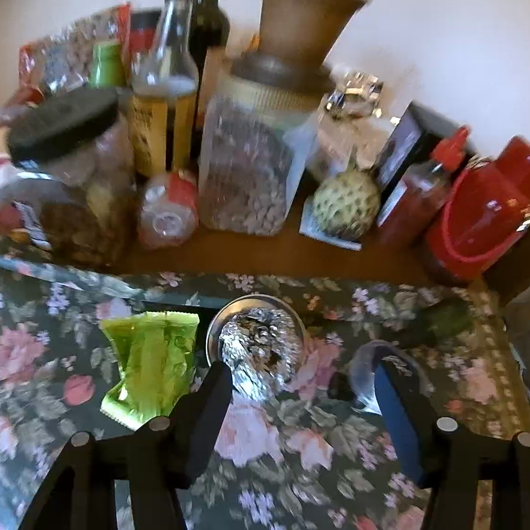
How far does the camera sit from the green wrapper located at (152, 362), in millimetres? 181mm.
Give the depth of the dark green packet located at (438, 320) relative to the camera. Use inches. 10.5in.
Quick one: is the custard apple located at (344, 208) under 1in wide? No.
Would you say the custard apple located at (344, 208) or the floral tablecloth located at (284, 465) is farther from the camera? The custard apple.
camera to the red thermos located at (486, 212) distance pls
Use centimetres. 25.9cm.
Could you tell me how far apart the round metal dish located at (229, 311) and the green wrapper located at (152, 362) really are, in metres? 0.068m.
